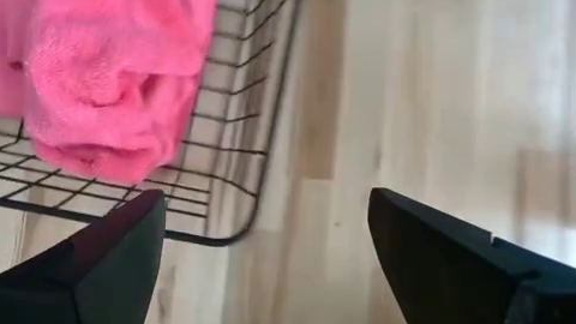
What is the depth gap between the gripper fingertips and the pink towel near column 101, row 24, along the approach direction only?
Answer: 18.6 centimeters
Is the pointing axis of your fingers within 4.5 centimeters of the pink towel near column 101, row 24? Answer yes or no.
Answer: no
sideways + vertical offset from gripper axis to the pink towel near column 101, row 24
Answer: 10.5 centimeters to the left, then 3.5 centimeters up
